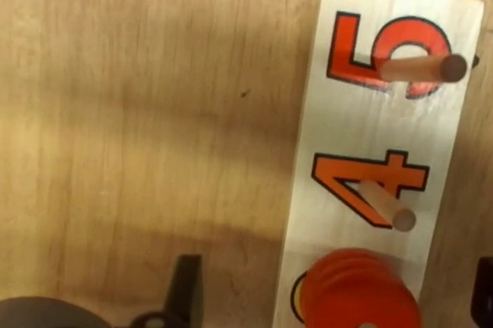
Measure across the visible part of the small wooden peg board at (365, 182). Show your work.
Real size ≈ 5.7 cm
Endpoints: (294, 170), (442, 196)
Apparent size = √((442 - 294)² + (196 - 170)²) = 150 px
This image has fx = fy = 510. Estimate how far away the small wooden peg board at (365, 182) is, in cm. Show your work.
Distance from the camera = focal length × real size / apparent size = 510 × 5.7 / 150 = 19.4 cm
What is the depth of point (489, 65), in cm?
18.3
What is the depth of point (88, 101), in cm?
18.7
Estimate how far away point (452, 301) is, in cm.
20.6
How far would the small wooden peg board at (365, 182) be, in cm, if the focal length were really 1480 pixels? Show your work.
Distance from the camera = focal length × real size / apparent size = 1480 × 5.7 / 150 = 56.2 cm
